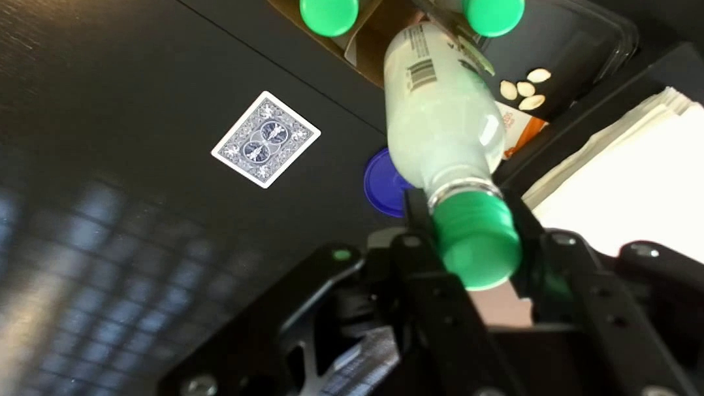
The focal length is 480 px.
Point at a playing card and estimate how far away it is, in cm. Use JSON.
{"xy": [270, 135], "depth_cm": 43.2}
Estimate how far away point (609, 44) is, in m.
0.388
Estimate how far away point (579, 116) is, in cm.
39.0
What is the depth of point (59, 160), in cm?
44.3
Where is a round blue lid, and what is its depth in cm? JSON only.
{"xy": [386, 184], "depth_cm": 46.3}
